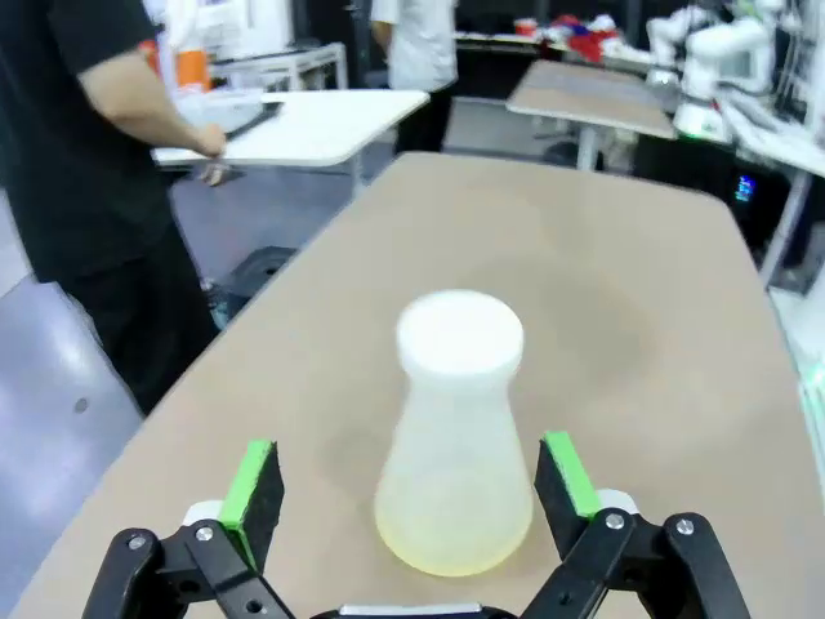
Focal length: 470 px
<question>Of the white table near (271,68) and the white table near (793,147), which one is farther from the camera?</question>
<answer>the white table near (271,68)</answer>
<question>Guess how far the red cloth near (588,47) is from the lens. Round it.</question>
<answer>298 cm</answer>
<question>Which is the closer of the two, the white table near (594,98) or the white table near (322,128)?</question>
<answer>the white table near (322,128)</answer>
